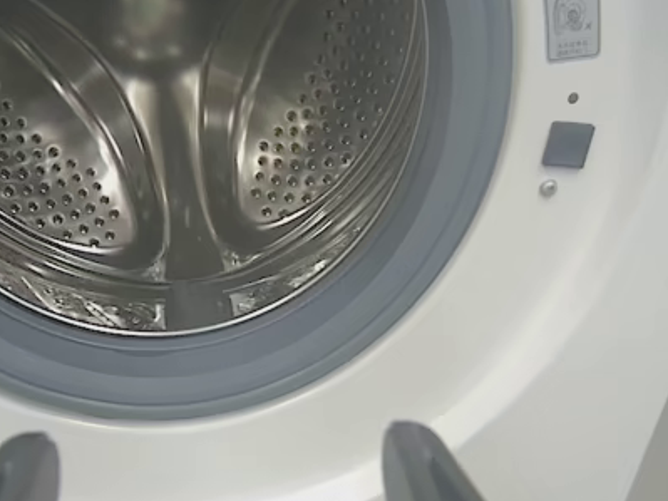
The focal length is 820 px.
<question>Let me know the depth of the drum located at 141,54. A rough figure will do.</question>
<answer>Looks like 71 cm.</answer>
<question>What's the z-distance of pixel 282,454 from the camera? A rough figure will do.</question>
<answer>It's roughly 47 cm from the lens.</answer>
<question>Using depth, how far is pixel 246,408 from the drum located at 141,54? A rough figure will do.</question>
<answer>About 38 cm apart.</answer>
